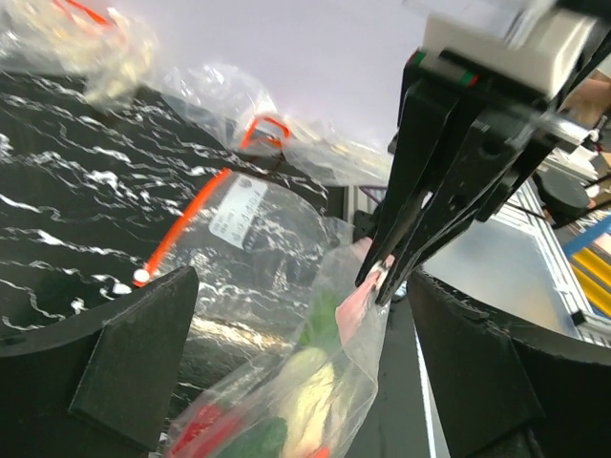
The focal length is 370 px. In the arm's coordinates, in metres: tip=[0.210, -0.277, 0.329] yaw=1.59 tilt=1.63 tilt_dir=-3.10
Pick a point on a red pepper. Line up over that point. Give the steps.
Red pepper: pixel (208, 414)
Spot straight below the gripper: below the picture
Offset right in the picture ≈ 0.006 m
Offset up in the picture ≈ 0.038 m
Picture right, in the arm's axes = (cos(yaw), sin(yaw)) = (cos(1.59), sin(1.59)) = (-0.019, 1.000)
Picture up, in the arm's axes = (-sin(yaw), cos(yaw)) = (-1.000, -0.019)
Move = offset right · picture right + offset up · picture up = 0.006 · (-0.019, 1.000) + 0.038 · (-1.000, -0.019) = (-0.038, 0.005) m
Target = tip + move = (0.210, -0.277) + (-0.038, 0.005) = (0.172, -0.272) m
Distance to move = √((-0.038)² + 0.005²) = 0.038 m
Lined up to begin with (within 0.02 m)? 0.038 ≥ 0.02, so no
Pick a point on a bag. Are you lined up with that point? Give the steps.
Bag: pixel (255, 242)
Spot straight below the gripper: below the picture
Offset right in the picture ≈ 0.030 m
Offset up in the picture ≈ 0.285 m
Picture right, in the arm's axes = (cos(yaw), sin(yaw)) = (cos(1.59), sin(1.59)) = (-0.019, 1.000)
Picture up, in the arm's axes = (-sin(yaw), cos(yaw)) = (-1.000, -0.019)
Move = offset right · picture right + offset up · picture up = 0.030 · (-0.019, 1.000) + 0.285 · (-1.000, -0.019) = (-0.286, 0.025) m
Target = tip + move = (0.210, -0.277) + (-0.286, 0.025) = (-0.076, -0.252) m
Distance to move = √((-0.286)² + 0.025²) = 0.287 m
Lined up (within 0.02 m)? 0.287 ≥ 0.02, so no
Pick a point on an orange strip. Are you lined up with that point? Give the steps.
Orange strip: pixel (175, 233)
Spot straight below the gripper: below the picture
Offset right in the picture ≈ -0.083 m
Offset up in the picture ≈ 0.269 m
Picture right, in the arm's axes = (cos(yaw), sin(yaw)) = (cos(1.59), sin(1.59)) = (-0.019, 1.000)
Picture up, in the arm's axes = (-sin(yaw), cos(yaw)) = (-1.000, -0.019)
Move = offset right · picture right + offset up · picture up = -0.083 · (-0.019, 1.000) + 0.269 · (-1.000, -0.019) = (-0.267, -0.088) m
Target = tip + move = (0.210, -0.277) + (-0.267, -0.088) = (-0.057, -0.365) m
Distance to move = √((-0.267)² + (-0.088)²) = 0.281 m
Lined up (within 0.02 m)? 0.281 ≥ 0.02, so no
